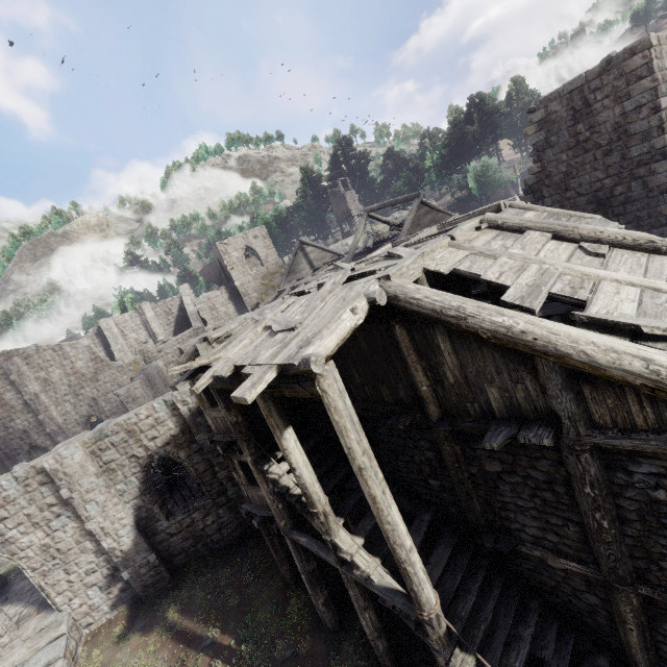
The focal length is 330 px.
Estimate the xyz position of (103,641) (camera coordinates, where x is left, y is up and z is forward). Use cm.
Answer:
(911, -1221, 1322)

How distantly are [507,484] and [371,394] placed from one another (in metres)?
3.27

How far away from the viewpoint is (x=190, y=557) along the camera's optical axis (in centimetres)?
1489

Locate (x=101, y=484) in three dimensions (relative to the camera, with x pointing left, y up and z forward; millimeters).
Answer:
(9148, -5941, 13156)

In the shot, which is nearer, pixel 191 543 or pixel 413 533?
pixel 413 533

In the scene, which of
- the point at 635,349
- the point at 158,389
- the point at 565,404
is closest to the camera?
the point at 635,349

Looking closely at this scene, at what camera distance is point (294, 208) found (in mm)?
63344

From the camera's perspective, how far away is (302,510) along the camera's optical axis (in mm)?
8062

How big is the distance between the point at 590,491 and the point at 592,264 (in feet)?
14.6

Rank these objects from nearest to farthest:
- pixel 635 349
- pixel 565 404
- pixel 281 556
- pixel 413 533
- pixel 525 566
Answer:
pixel 635 349
pixel 565 404
pixel 525 566
pixel 413 533
pixel 281 556

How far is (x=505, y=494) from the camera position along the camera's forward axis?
666 cm

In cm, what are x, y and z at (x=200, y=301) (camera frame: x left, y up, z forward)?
(1490, 357, 3741)

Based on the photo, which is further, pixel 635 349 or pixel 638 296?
pixel 638 296

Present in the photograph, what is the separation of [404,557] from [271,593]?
9572 millimetres

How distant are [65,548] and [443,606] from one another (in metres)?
14.8

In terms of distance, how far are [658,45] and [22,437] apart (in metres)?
46.2

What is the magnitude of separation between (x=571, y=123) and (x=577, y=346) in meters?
14.7

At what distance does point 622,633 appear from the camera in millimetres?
5980

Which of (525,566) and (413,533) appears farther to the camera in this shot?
(413,533)

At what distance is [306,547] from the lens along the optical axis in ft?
29.3

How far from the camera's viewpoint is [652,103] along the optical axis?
39.3 feet

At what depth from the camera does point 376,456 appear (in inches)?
353

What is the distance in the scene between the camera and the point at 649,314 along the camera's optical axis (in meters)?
5.20
